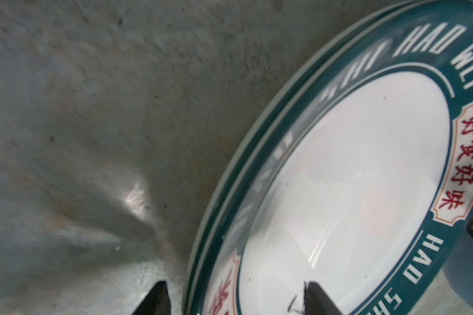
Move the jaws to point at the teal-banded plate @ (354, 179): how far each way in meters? 0.058m right, 0.012m up
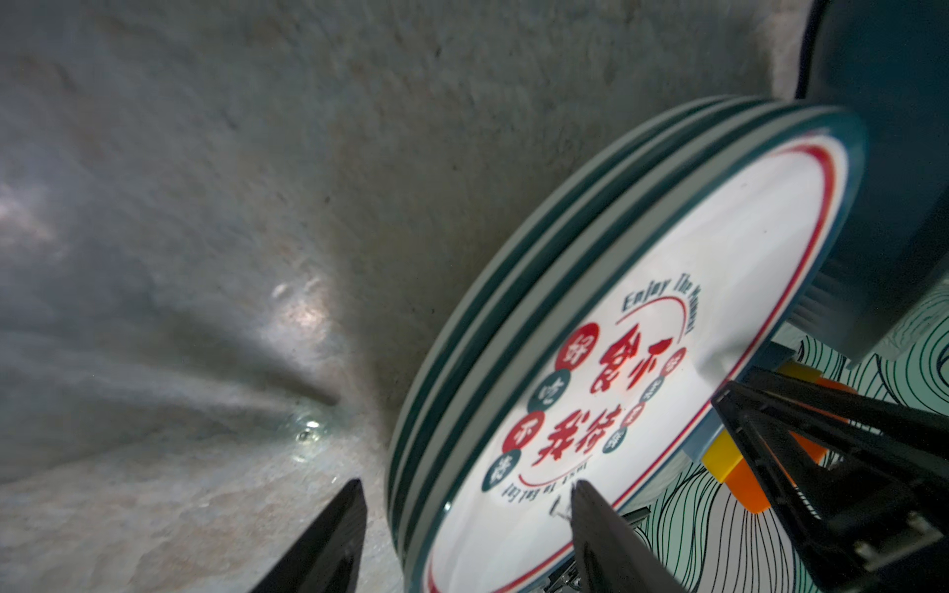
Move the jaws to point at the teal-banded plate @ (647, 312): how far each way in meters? 0.065m right, 0.033m up
